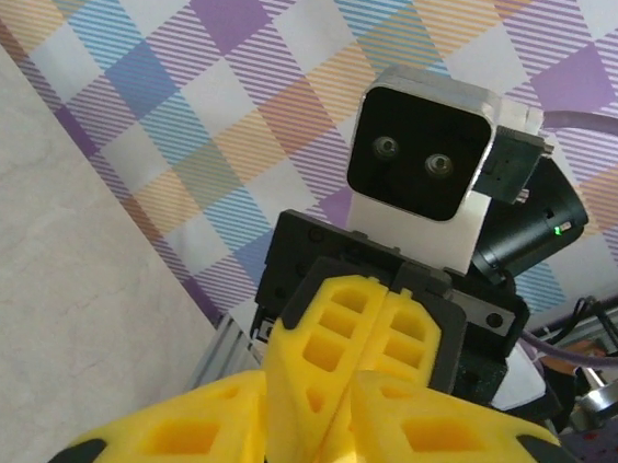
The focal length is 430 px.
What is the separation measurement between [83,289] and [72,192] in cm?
14.9

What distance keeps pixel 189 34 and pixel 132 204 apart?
0.294 metres

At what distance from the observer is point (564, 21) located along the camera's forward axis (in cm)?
57.0

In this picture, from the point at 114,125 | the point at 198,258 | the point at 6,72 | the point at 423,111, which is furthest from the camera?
the point at 198,258

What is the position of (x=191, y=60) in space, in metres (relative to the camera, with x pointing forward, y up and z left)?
(0.644, 0.258, 0.178)

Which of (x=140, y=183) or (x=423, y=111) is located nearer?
(x=423, y=111)

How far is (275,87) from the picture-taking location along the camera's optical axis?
0.643 m

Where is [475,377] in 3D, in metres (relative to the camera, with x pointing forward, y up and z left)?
(0.163, -0.055, -0.063)

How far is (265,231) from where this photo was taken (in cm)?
72.2

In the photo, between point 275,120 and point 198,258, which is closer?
point 275,120

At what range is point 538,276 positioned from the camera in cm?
69.3

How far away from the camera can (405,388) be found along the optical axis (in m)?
0.081

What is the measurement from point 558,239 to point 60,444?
1.497 feet

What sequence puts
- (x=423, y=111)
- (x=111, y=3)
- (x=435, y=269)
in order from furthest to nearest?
(x=111, y=3) → (x=435, y=269) → (x=423, y=111)

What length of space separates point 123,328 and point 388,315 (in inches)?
19.69

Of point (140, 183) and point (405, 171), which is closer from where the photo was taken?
point (405, 171)

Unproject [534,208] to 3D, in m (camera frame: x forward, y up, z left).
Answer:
(0.212, 0.011, -0.111)

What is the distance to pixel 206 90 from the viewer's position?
0.656 m

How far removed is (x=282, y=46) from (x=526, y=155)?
0.557 metres

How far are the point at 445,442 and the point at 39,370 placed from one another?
1.537 ft

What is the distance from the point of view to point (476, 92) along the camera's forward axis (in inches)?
5.34

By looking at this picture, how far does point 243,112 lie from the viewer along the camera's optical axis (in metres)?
0.661

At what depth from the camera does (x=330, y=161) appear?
2.201 feet
